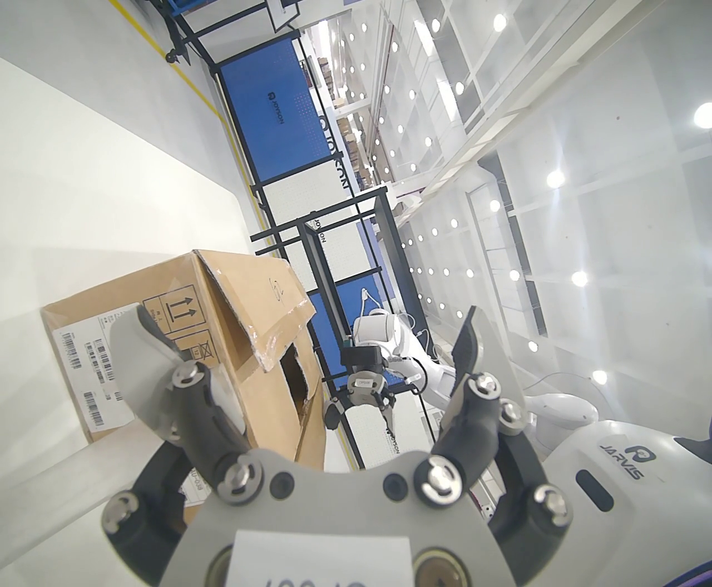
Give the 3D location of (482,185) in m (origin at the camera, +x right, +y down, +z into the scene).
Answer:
(2.615, -2.067, 4.799)

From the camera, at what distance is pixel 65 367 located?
0.213m

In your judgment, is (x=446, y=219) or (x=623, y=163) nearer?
(x=623, y=163)

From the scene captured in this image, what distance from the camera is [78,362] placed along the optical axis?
21.2 cm

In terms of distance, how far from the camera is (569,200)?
369.1 centimetres

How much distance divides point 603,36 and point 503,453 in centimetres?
545.1

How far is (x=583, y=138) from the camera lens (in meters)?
3.363

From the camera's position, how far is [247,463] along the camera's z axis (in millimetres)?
60

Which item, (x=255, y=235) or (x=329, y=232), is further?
(x=329, y=232)

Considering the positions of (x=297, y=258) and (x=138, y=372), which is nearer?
(x=138, y=372)

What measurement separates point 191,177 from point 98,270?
36.9 centimetres

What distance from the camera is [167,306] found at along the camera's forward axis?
20.3cm

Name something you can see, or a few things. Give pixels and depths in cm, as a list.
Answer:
- box (200,315): 20.2 cm

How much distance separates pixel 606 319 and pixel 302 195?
179.94 inches

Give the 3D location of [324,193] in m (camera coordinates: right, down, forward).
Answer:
(-0.192, -1.240, 3.144)

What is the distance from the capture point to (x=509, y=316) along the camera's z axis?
4.977 meters

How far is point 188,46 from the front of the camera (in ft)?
8.078

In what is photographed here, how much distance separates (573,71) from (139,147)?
5.347 metres
